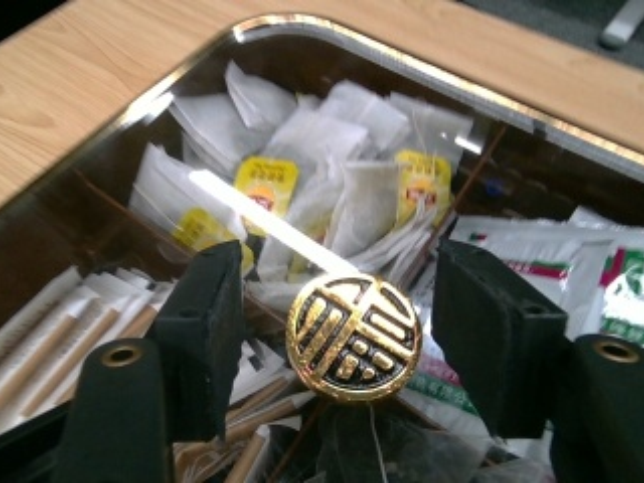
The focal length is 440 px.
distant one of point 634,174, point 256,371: point 634,174
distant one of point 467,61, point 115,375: point 467,61
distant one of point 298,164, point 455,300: point 298,164
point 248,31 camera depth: 19.8 centimeters
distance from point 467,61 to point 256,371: 24.6 centimeters
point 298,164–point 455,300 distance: 10.0 centimeters
